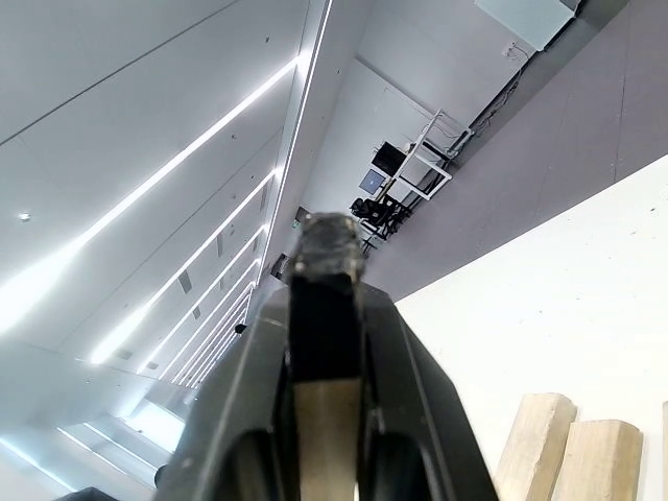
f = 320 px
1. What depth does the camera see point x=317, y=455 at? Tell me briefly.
Relative to the camera, point x=317, y=455 sits at a depth of 70 mm.
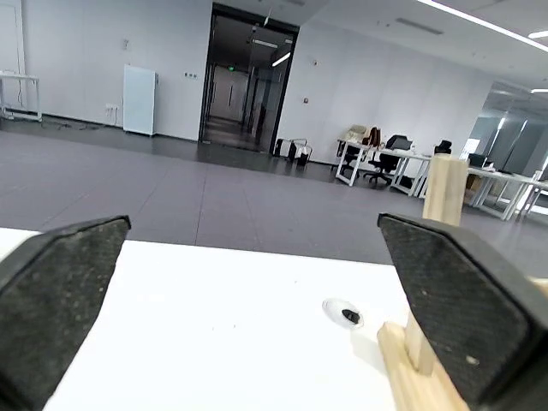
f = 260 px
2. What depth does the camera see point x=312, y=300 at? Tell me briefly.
Relative to the camera, point x=312, y=300 sits at a depth of 419 mm.
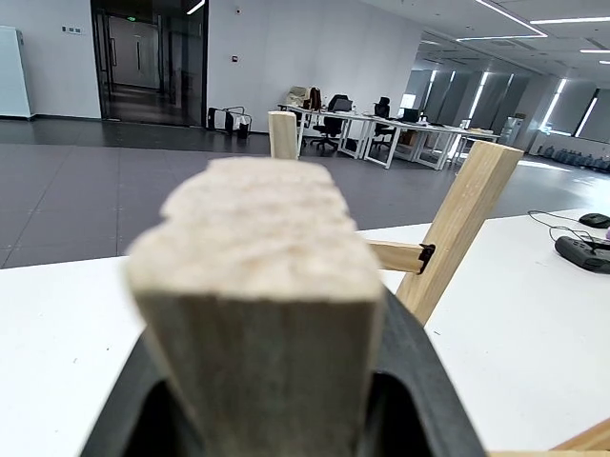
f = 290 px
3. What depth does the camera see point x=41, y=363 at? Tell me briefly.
Relative to the camera, point x=41, y=363 sits at a depth of 254 mm.
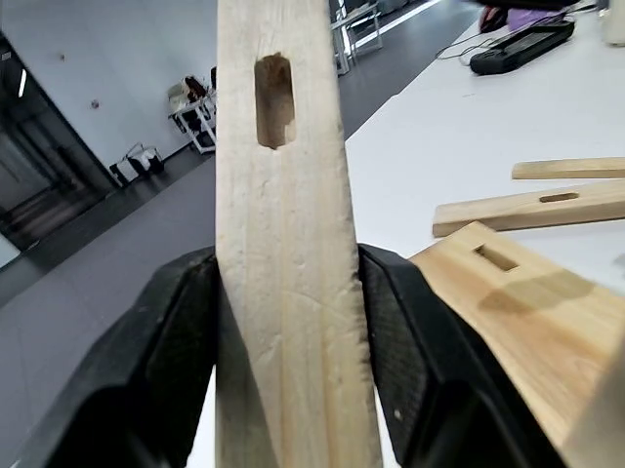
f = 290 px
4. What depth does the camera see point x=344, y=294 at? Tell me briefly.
Relative to the camera, point x=344, y=294 sits at a depth of 76 mm.
